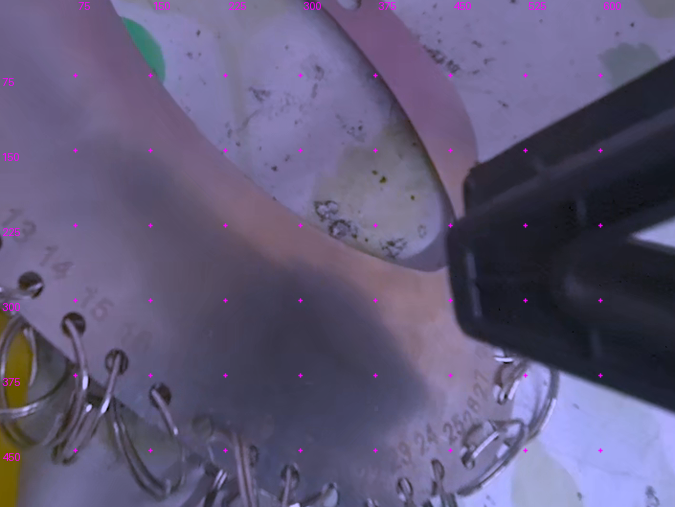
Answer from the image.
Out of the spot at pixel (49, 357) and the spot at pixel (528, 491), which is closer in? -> spot at pixel (49, 357)
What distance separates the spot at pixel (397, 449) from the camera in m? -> 0.139
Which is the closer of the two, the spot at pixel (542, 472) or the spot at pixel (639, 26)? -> spot at pixel (542, 472)
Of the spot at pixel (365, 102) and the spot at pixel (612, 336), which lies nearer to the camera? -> spot at pixel (612, 336)
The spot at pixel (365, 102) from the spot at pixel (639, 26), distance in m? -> 0.109
